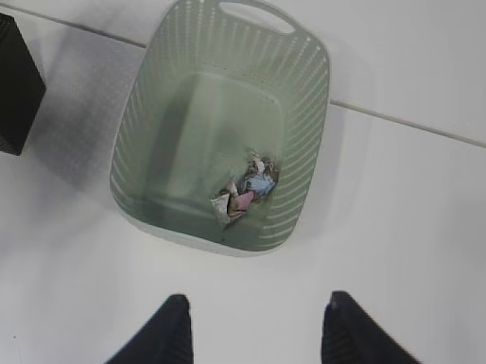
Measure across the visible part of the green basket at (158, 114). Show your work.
Actual span ≈ 15.9 cm
Edges: (129, 96), (318, 149)
Span in the image = √((318 − 129)² + (149 − 96)²) = 196 px
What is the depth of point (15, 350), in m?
0.378
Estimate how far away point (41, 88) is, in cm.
42.5
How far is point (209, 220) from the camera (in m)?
0.436
